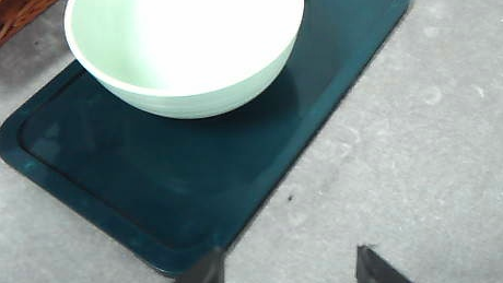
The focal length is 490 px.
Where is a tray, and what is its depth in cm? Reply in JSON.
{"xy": [173, 187], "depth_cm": 28.8}
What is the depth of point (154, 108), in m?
0.264
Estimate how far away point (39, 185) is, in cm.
28.6
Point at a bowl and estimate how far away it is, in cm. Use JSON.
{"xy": [183, 21], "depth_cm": 33.1}
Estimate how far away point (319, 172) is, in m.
0.296
